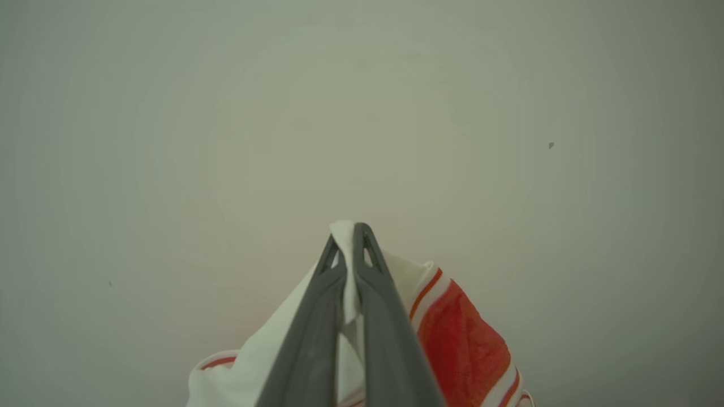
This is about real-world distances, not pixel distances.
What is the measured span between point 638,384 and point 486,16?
0.463 m

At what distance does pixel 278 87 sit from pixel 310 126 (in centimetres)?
5.4

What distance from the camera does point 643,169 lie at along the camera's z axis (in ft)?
0.933

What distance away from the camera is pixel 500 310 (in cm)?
32.2

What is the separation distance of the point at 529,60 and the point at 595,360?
35.2 centimetres

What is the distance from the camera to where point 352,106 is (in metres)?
0.307

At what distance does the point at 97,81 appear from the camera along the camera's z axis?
0.913ft

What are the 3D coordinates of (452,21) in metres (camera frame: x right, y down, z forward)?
(0.094, -0.213, 0.283)

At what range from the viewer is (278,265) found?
1.137 feet

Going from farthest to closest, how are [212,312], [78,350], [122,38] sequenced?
[78,350], [212,312], [122,38]

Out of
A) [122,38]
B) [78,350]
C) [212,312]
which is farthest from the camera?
[78,350]

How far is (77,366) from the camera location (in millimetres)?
414

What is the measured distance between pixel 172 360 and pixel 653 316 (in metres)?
0.624

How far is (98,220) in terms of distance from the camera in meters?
0.365

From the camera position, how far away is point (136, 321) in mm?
386

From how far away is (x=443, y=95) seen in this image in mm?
297

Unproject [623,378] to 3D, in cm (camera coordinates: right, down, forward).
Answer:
(31.6, 18.6, 31.5)

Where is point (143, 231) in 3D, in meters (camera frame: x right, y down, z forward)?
(-0.293, 0.008, 0.361)

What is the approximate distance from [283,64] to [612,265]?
1.401ft

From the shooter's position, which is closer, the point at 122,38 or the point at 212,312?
the point at 122,38

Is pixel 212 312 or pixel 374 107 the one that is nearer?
pixel 374 107

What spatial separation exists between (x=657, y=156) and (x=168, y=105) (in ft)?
1.810
